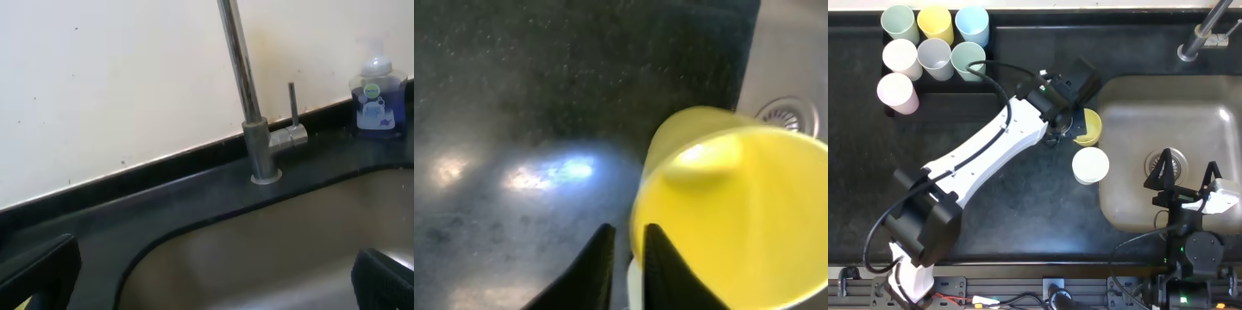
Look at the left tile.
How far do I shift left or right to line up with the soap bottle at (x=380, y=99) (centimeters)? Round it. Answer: right: 23 cm
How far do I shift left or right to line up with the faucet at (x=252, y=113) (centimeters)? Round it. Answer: right: 4 cm
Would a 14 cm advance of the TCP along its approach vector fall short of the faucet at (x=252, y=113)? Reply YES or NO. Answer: YES
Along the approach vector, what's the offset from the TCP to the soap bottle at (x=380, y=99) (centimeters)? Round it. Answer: 34 cm
